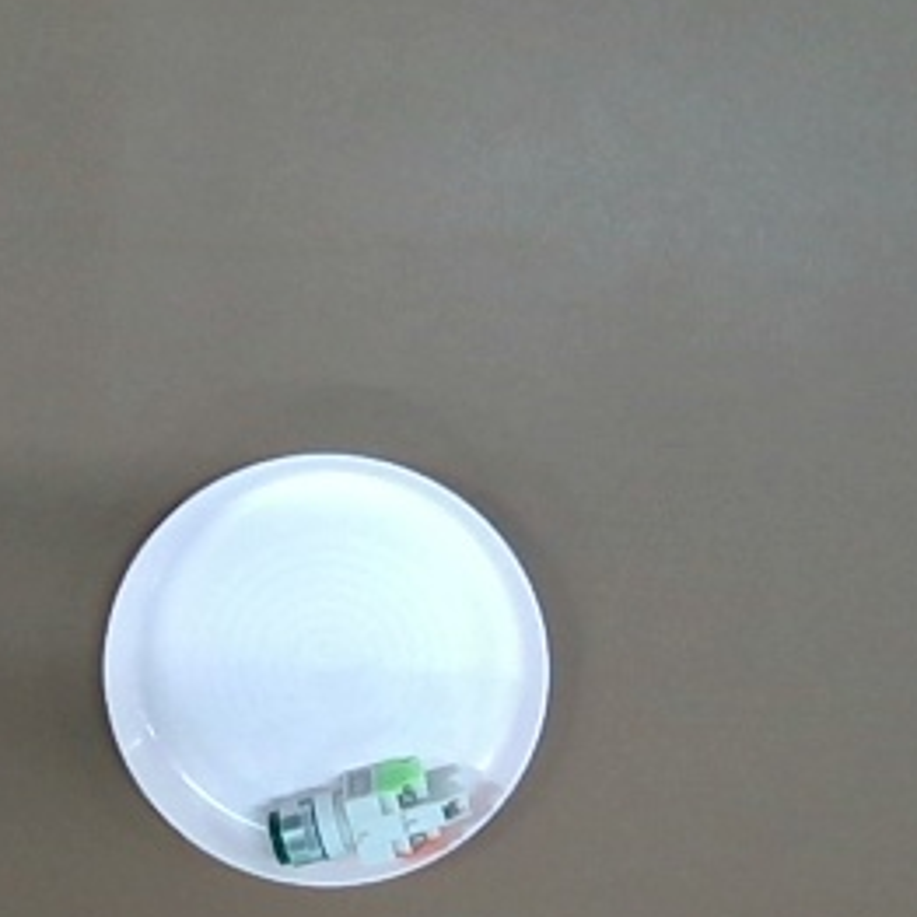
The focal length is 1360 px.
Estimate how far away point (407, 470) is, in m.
0.550
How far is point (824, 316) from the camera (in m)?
0.554
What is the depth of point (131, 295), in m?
0.556
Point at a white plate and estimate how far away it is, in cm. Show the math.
Position in the image: (323, 621)
Endpoints: (106, 670), (547, 670)
Span in pixels = 547 - 106 = 441 px
Physical span ≈ 18.4 cm
Depth = focal length * physical span / span in pixels = 1360 * 18.4 / 441 = 56.7 cm
